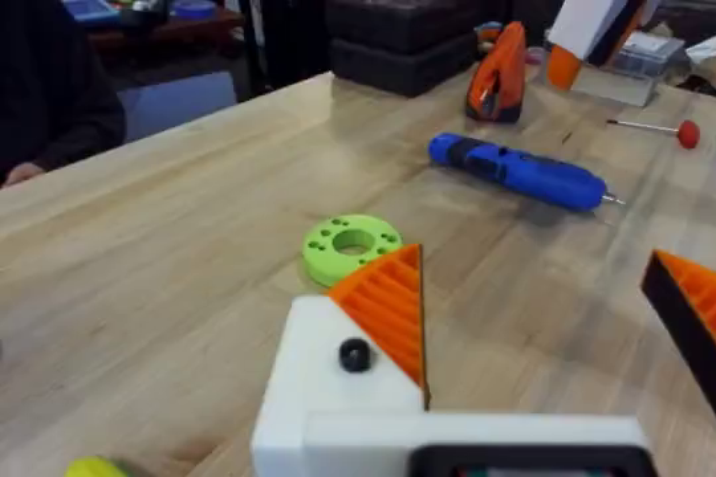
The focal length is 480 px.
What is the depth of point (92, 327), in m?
0.361
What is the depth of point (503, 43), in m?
0.703
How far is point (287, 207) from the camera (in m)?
0.500
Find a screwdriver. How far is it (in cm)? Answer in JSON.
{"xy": [549, 179], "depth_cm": 50.7}
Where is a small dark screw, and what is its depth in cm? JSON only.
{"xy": [354, 350], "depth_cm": 13.0}
